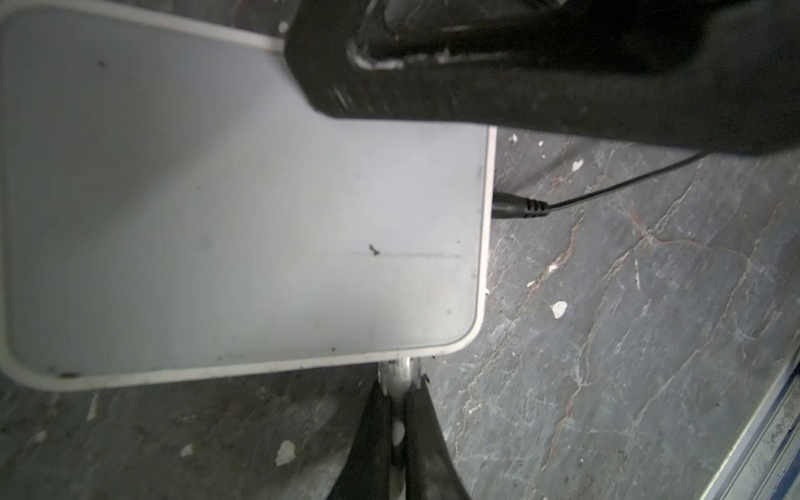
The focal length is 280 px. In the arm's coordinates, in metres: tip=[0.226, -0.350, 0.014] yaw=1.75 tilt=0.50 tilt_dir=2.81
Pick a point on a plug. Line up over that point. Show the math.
Plug: at (398, 374)
Going straight down, the gripper lands at: (396, 398)
Offset right in the picture ~ -0.003 m
Offset up in the picture ~ 0.014 m
Picture right, in the arm's axes = (cos(yaw), sin(yaw)) = (cos(1.75), sin(1.75)) = (-0.178, 0.984)
Picture up, in the arm's axes = (-sin(yaw), cos(yaw)) = (-0.984, -0.178)
Move = offset right * picture right + offset up * picture up = -0.003 * (-0.178, 0.984) + 0.014 * (-0.984, -0.178) = (-0.013, -0.005) m
Goal = tip + move = (0.226, -0.350) + (-0.013, -0.005) = (0.213, -0.355) m
Length of the move = sqrt((-0.013)**2 + (-0.005)**2) = 0.014 m
Already lined up (within 0.02 m)? 0.014 < 0.02, so yes
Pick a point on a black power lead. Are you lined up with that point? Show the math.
Black power lead: at (519, 206)
Going straight down, the gripper lands at: (396, 398)
Offset right in the picture ~ 0.042 m
Offset up in the picture ~ 0.060 m
Picture right, in the arm's axes = (cos(yaw), sin(yaw)) = (cos(1.75), sin(1.75)) = (-0.178, 0.984)
Picture up, in the arm's axes = (-sin(yaw), cos(yaw)) = (-0.984, -0.178)
Move = offset right * picture right + offset up * picture up = 0.042 * (-0.178, 0.984) + 0.060 * (-0.984, -0.178) = (-0.067, 0.031) m
Goal = tip + move = (0.226, -0.350) + (-0.067, 0.031) = (0.159, -0.319) m
Length of the move = sqrt((-0.067)**2 + 0.031**2) = 0.074 m
Lined up (within 0.02 m)? 0.074 >= 0.02, so no
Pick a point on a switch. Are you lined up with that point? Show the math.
Switch: at (242, 207)
Going straight down, the gripper lands at: (396, 398)
Offset right in the picture ~ -0.042 m
Offset up in the picture ~ 0.058 m
Picture right, in the arm's axes = (cos(yaw), sin(yaw)) = (cos(1.75), sin(1.75)) = (-0.178, 0.984)
Picture up, in the arm's axes = (-sin(yaw), cos(yaw)) = (-0.984, -0.178)
Move = offset right * picture right + offset up * picture up = -0.042 * (-0.178, 0.984) + 0.058 * (-0.984, -0.178) = (-0.050, -0.052) m
Goal = tip + move = (0.226, -0.350) + (-0.050, -0.052) = (0.176, -0.402) m
Length of the move = sqrt((-0.050)**2 + (-0.052)**2) = 0.072 m
Lined up (within 0.02 m)? 0.072 >= 0.02, so no
